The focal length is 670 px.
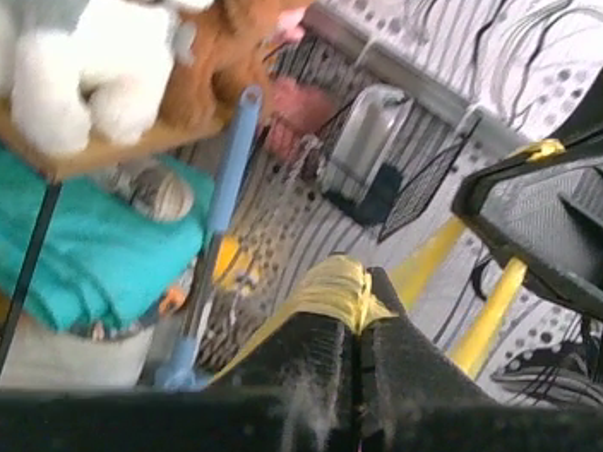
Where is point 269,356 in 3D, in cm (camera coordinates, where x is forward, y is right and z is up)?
(9.1, -0.4, -1.8)

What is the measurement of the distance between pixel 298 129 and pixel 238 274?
0.355 m

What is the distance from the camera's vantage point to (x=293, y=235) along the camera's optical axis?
1.013 m

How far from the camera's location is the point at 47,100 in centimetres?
49.5

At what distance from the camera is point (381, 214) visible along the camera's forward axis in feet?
2.554

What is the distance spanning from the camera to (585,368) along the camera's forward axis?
0.815 m

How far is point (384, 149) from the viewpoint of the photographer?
2.371ft

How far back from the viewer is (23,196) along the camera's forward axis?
0.608 metres

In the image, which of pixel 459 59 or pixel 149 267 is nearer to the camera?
pixel 149 267

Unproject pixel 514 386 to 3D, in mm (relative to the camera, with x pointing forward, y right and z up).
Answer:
(875, 286, -215)

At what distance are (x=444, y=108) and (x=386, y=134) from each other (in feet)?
0.391

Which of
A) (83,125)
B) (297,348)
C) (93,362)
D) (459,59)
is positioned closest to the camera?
(297,348)

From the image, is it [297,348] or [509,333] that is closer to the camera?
[297,348]

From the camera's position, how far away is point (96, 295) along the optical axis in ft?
1.936

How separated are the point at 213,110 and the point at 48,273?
0.201m

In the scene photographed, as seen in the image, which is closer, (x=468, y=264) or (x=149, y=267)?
(x=149, y=267)

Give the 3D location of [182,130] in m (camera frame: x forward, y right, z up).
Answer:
(0.611, -0.106, 0.086)

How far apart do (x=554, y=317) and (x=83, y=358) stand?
55.6 centimetres

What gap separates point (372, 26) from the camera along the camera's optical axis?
0.849m

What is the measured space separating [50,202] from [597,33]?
22.91 inches

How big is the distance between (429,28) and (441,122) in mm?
119

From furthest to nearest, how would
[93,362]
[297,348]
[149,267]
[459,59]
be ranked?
[459,59] > [93,362] > [149,267] > [297,348]

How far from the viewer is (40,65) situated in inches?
19.06
